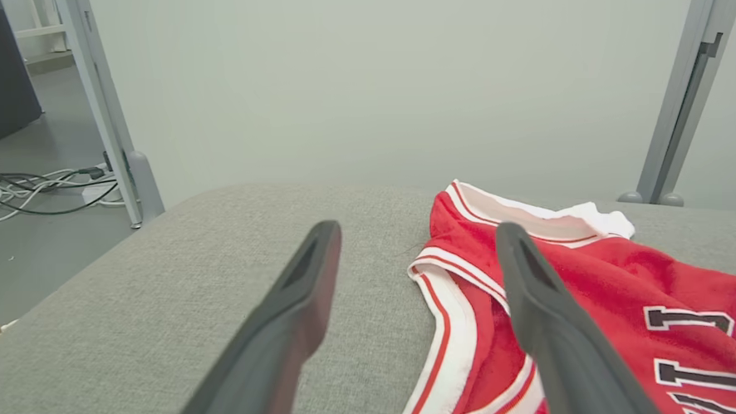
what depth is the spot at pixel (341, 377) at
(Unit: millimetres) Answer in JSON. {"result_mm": 224}
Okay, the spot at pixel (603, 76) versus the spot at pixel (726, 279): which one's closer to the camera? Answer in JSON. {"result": "spot at pixel (726, 279)"}
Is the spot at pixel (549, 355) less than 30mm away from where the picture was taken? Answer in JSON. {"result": false}
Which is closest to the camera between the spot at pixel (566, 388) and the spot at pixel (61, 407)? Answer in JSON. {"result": "spot at pixel (566, 388)"}
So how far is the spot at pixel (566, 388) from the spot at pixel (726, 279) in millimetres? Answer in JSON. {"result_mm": 241}
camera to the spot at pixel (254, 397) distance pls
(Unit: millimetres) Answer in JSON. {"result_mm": 67}
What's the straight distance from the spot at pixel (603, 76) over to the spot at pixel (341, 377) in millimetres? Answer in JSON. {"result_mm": 577}
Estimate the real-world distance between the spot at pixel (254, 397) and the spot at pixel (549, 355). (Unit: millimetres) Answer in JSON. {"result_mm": 49}
